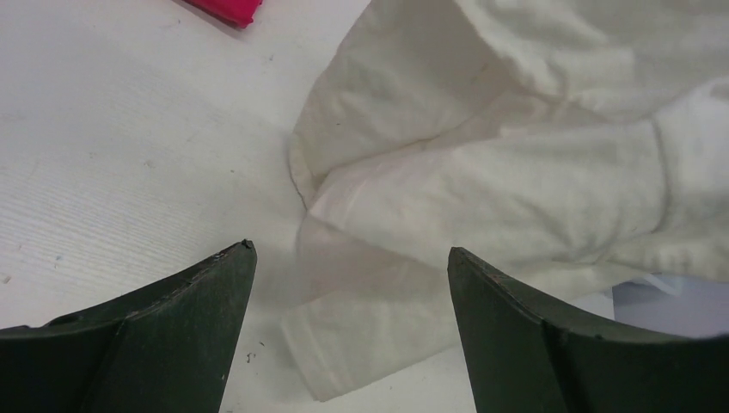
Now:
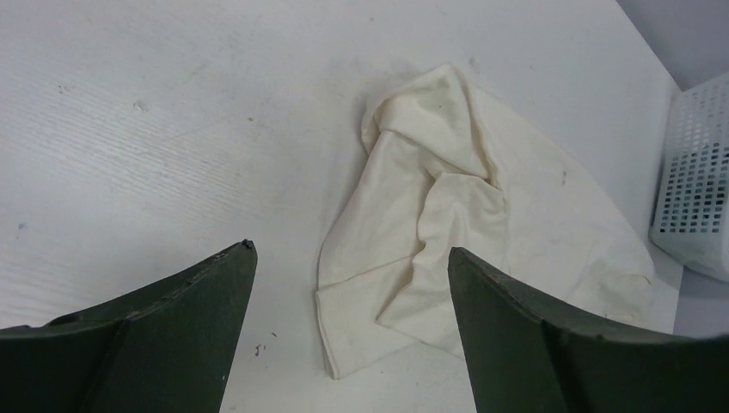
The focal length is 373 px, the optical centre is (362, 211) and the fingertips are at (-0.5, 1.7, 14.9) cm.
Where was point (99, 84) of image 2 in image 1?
[119, 150]
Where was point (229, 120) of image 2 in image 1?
[216, 173]
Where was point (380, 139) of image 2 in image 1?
[327, 178]
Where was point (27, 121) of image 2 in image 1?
[66, 179]
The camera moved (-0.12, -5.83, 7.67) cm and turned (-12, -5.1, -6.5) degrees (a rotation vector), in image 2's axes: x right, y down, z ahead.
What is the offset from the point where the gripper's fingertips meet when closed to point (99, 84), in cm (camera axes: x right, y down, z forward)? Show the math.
In image 1: (119, 150)
Lens distortion: small
Corrected for the turn = (119, 150) rotated by (12, 5.1, 6.5) degrees = (163, 45)
Disparity in x = 163 − 99 = 64 px
Pixels from centre = 163 − 362 = -199 px
Depth = (focal length × move right − pixels from centre × move ahead) / disparity = (373 × (-0.12) − (-199) × 7.67) / 64 = (-44.76 − (-1526.33)) / 64 = 1481.57 / 64 = 23.1 cm
Right of the camera ≈ -16.6 cm
Down from the camera ≈ -7.9 cm
Offset = (right, down, depth) − fingertips = (-16.6, -7.9, 23.1) − (-0.5, 1.7, 14.9) = (-16.1, -9.6, 8.2) cm
Is that point where the fingertips would close? no
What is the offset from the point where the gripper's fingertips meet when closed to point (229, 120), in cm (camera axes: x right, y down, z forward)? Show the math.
In image 1: (216, 173)
Lens distortion: small
Corrected for the turn = (216, 173) rotated by (12, 5.1, 6.5) degrees = (257, 79)
Disparity in y = 79 − 120 = -41 px
Pixels from centre = 79 − 211 = -132 px
Depth = (focal length × move down − pixels from centre × move ahead) / disparity = (373 × (-5.83) − (-132) × 7.67) / (-41) = (-2174.59 − (-1012.44)) / (-41) = -1162.15 / (-41) = 28.3 cm
Right of the camera = (x − centre x) × depth / focal length = (229 − 362) × 28.3 / 373 = -10.1 cm
Down from the camera = (y − centre y) × depth / focal length = (120 − 211) × 28.3 / 373 = -6.9 cm
Offset = (right, down, depth) − fingertips = (-10.1, -6.9, 28.3) − (-0.5, 1.7, 14.9) = (-9.6, -8.6, 13.4) cm
Is that point where the fingertips would close? no
